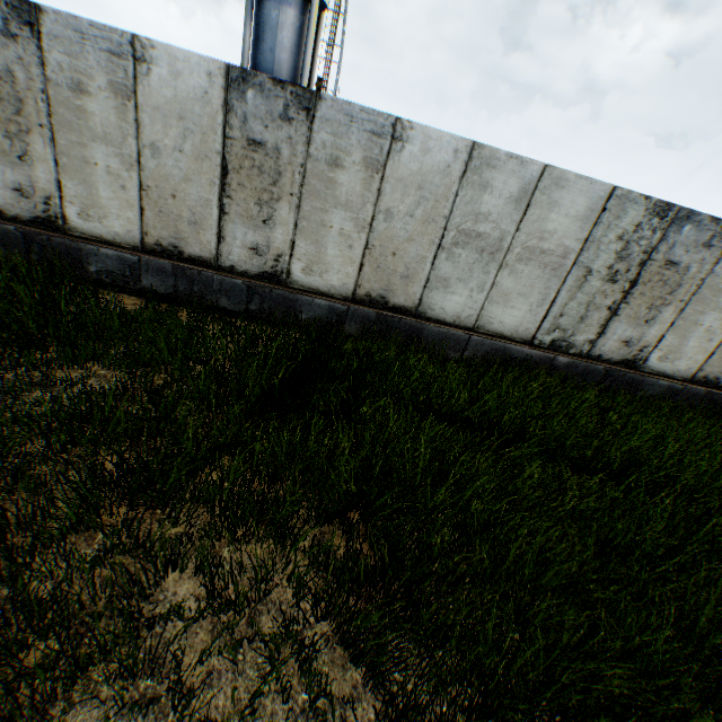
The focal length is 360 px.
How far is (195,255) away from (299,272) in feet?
5.88

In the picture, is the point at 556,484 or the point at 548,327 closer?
the point at 556,484

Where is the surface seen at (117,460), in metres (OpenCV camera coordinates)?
(-2.29, 0.94, 3.40)

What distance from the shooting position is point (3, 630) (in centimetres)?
233

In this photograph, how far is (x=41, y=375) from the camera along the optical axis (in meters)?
4.02

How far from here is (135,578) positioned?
8.27ft

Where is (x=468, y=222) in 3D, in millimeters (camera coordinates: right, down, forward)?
(1802, -2312, 6039)

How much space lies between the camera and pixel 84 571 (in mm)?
2639

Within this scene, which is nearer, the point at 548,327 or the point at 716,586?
the point at 716,586

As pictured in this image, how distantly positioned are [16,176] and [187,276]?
280 cm

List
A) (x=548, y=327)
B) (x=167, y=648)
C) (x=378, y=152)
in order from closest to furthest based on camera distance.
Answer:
(x=167, y=648), (x=378, y=152), (x=548, y=327)

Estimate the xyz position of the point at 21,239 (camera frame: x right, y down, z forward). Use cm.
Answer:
(-568, -203, 605)

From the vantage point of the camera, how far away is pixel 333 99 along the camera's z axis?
5195 millimetres

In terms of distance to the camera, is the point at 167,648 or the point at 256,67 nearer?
the point at 167,648

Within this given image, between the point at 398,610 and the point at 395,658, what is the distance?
1.03 ft

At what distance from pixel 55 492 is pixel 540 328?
748 cm

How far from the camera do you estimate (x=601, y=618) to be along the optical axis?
9.98 ft

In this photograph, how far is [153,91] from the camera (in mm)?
5125

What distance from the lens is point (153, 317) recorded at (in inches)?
231

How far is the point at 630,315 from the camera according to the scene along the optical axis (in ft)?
22.6

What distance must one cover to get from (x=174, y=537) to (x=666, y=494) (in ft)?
18.7

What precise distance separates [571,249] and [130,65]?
728cm

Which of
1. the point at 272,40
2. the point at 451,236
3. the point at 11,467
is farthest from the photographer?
the point at 272,40
